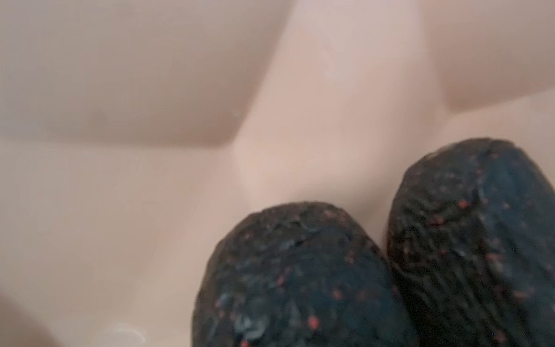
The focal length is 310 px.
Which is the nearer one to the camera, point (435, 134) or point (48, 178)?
point (48, 178)

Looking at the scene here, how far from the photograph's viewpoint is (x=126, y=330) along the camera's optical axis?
9.5 centimetres

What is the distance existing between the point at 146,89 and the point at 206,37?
0.018 meters

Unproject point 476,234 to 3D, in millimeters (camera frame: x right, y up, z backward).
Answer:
(42, -12, -62)

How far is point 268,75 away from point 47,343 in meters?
0.087

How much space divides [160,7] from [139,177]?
0.038 m

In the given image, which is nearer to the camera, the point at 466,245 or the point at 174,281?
the point at 466,245

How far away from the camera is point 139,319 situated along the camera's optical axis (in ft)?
0.312

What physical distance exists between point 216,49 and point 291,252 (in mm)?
48

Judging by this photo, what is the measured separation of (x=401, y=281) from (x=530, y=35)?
6.8 centimetres

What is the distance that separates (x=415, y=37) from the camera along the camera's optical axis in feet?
0.265

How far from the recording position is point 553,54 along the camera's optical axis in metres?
0.077

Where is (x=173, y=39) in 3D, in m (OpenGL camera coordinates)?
(-0.022, 0.027, -0.070)

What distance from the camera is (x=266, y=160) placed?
9.5 cm

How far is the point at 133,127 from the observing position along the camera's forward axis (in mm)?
76

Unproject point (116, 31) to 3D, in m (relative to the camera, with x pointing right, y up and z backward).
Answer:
(-0.031, 0.026, -0.064)

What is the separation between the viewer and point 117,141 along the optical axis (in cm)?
7.6

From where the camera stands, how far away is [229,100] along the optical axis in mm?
84

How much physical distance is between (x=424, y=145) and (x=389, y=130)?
0.014m

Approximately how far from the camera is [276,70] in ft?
0.277
